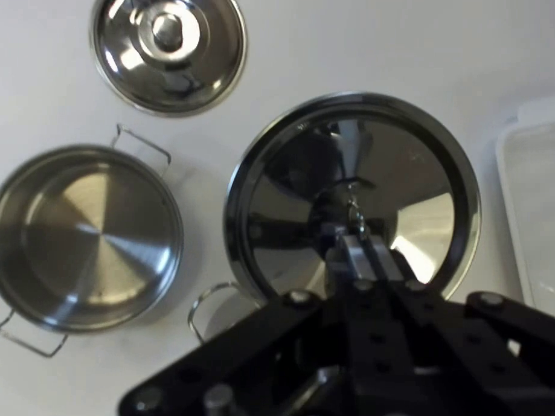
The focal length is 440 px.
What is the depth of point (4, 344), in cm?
26.6
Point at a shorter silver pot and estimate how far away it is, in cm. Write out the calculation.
Location: (85, 241)
Edges: (52, 150), (111, 327)
Size in pixels = √((111 − 52)² + (327 − 150)²) = 187 px
Physical size ≈ 9.9 cm
Depth = focal length × physical size ÷ size in pixels = 440 × 9.9 ÷ 187 = 23.3 cm
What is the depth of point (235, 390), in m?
0.092
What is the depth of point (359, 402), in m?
0.079
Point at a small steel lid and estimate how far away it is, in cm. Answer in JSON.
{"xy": [288, 192], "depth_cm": 17.2}
